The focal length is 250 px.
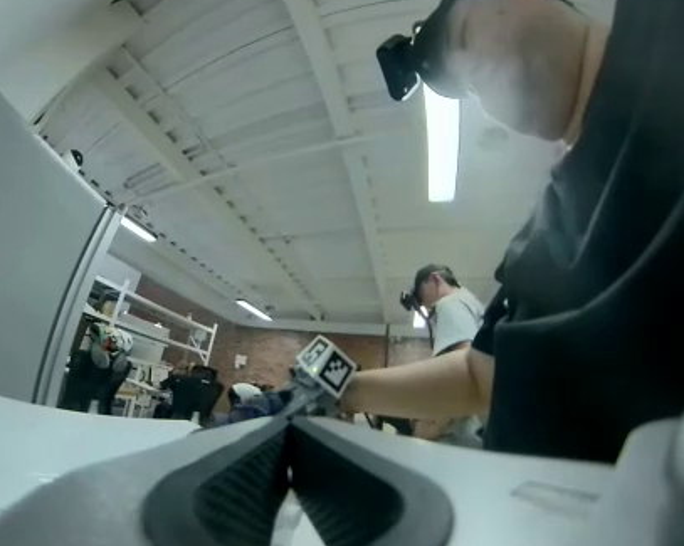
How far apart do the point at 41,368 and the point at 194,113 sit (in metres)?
2.038

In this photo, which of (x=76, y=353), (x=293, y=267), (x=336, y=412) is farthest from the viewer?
(x=293, y=267)

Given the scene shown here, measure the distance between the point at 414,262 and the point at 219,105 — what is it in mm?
2848

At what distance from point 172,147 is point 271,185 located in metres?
0.987

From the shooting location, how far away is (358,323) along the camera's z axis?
4604 millimetres

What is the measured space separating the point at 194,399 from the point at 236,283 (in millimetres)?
2342

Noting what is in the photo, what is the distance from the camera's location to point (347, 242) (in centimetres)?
316.7

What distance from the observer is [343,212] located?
104.89 inches

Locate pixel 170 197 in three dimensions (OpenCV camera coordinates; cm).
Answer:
(-185.6, -89.9, 236.4)

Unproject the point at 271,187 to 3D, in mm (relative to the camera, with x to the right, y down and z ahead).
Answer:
(-662, -855, 2376)

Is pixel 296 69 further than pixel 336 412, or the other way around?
pixel 296 69

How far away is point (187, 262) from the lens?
3477 mm

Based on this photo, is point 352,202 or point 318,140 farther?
point 352,202

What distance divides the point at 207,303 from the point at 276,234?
1.941 metres

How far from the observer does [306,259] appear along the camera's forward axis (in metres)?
3.573

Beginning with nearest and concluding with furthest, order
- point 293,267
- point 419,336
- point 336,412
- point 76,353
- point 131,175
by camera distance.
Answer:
point 336,412 → point 76,353 → point 131,175 → point 293,267 → point 419,336

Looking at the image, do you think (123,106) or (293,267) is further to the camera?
(293,267)

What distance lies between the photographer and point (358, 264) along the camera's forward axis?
3.582m

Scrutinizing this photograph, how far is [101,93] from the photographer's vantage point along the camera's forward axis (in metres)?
1.103

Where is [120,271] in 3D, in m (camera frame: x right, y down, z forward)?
(-3.744, -0.103, 3.291)

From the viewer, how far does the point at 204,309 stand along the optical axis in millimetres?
3937

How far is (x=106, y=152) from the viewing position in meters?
1.735

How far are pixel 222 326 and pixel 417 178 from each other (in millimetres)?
3919
